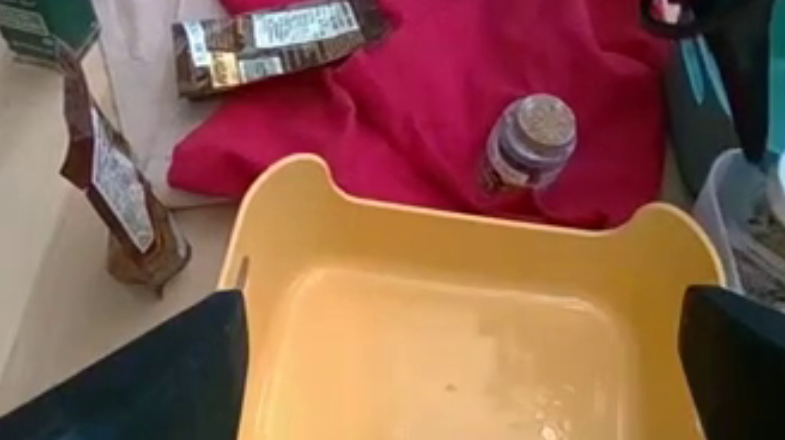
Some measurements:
Query: As viewed from the wrist camera, by how much is the yellow bin at pixel [455, 369] above or below the gripper's line?
Result: 15.5 cm down
Query: how much further forward from fingertips to the yellow bin at pixel [455, 369]
Result: ~23.2 cm
Query: how far forward along the approach axis is the red cloth at pixel [410, 58] relative to the finger tips
Result: ~36.2 cm
